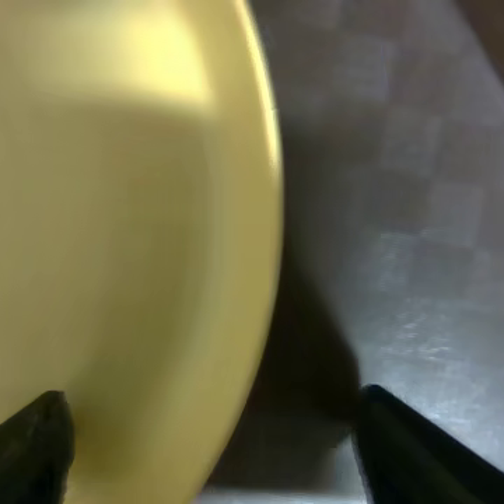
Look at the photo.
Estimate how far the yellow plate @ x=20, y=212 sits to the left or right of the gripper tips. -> 3.8 cm left to line up with the yellow plate @ x=20, y=212.
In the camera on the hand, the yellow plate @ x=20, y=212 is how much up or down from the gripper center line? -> Target offset 3.8 cm up.
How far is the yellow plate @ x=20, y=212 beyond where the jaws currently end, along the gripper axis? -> I'd say 1.8 cm.
